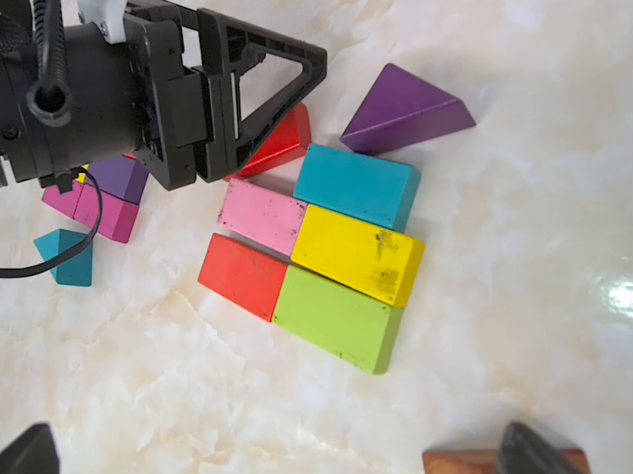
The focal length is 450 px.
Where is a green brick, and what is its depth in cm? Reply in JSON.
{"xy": [328, 314], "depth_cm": 22.0}
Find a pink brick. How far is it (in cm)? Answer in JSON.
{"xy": [261, 213], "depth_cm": 25.8}
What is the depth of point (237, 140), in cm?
20.1
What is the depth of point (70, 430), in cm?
33.6
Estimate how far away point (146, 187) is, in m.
0.348
